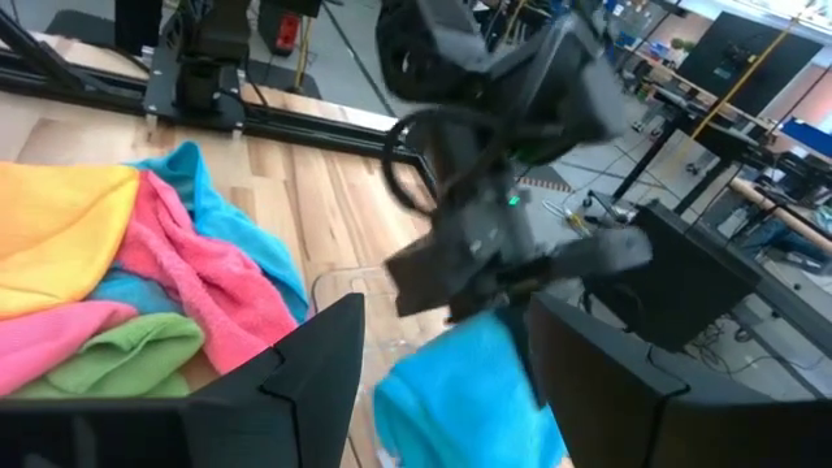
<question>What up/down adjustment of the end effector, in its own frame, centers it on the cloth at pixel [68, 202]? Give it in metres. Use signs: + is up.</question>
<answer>-0.047</answer>
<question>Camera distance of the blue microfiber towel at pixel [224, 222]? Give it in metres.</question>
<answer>0.439</answer>
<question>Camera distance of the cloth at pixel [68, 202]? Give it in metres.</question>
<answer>0.376</answer>
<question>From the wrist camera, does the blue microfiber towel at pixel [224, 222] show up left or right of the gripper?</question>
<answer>left</answer>
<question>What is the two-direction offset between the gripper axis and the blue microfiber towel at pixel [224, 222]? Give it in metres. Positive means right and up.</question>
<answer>[-0.208, -0.085]</answer>
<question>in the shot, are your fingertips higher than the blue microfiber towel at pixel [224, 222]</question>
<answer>no</answer>
